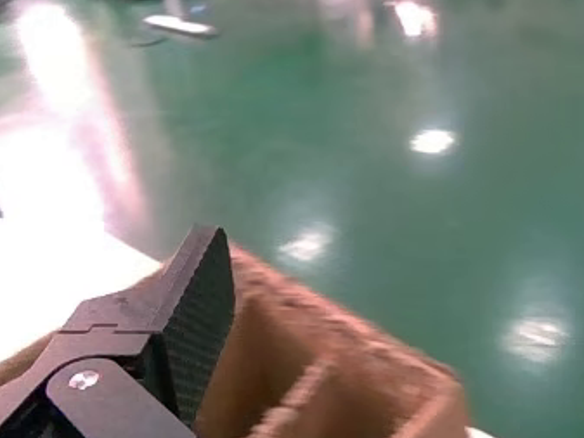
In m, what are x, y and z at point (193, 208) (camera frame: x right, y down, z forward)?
(-0.326, -0.038, 2.715)

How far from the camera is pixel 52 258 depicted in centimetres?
117.8

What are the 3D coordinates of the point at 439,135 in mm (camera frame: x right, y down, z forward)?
(567, -319, 2841)

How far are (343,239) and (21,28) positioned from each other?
10.370ft

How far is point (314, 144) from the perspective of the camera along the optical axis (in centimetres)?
295.4

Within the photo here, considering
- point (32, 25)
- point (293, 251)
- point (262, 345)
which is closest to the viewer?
point (262, 345)

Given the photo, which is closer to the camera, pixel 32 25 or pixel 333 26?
pixel 333 26

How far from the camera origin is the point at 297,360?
57.0 centimetres

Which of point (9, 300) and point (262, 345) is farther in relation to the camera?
point (9, 300)

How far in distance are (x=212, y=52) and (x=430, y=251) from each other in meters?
2.108

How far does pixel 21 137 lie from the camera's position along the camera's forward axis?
3.449 meters

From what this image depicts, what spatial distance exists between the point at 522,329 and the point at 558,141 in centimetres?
101.5

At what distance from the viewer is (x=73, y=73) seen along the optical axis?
13.138 ft

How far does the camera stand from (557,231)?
2225 millimetres

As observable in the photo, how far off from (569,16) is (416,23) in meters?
0.785

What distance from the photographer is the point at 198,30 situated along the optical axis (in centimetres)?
419.7

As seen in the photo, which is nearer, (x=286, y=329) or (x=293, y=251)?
(x=286, y=329)

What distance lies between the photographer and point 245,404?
59.5 cm

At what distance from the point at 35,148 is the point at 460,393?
10.291ft

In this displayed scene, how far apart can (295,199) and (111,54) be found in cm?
194.9

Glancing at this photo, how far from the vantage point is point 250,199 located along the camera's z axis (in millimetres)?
2695

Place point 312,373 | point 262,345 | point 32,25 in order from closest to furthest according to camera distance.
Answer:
point 312,373
point 262,345
point 32,25

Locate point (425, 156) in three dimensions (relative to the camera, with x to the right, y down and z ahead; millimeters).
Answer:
(492, -229, 2728)
